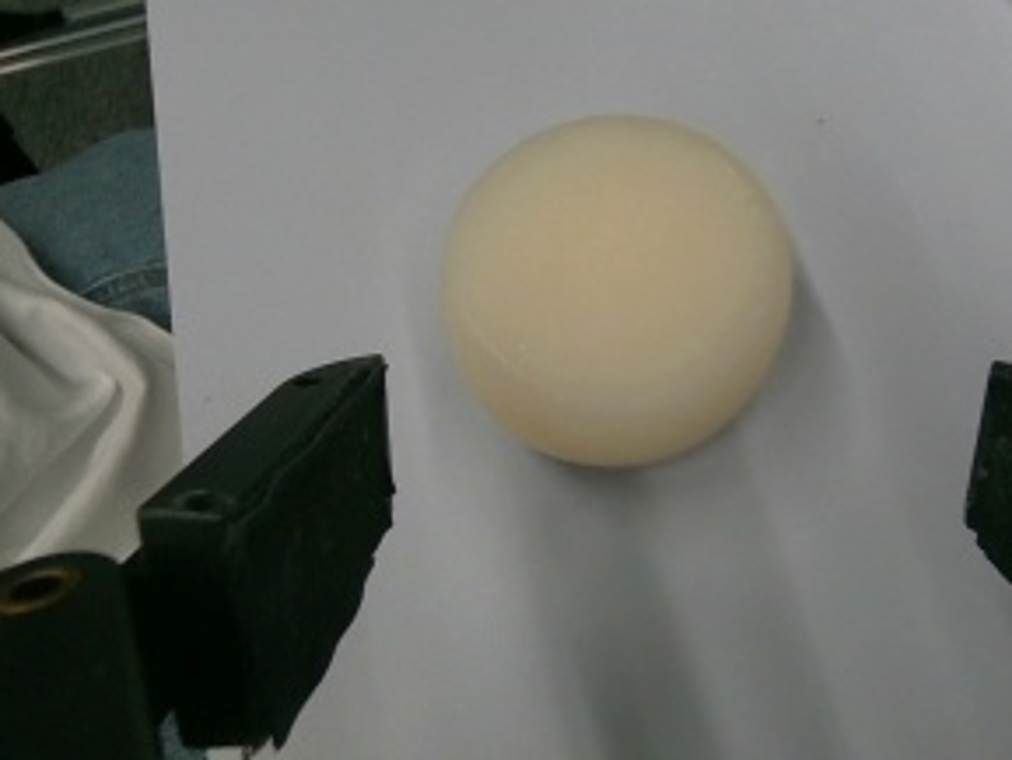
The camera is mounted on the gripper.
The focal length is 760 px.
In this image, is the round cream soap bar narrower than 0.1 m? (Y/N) Y.
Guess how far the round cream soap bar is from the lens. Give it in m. Approx. 0.132 m.
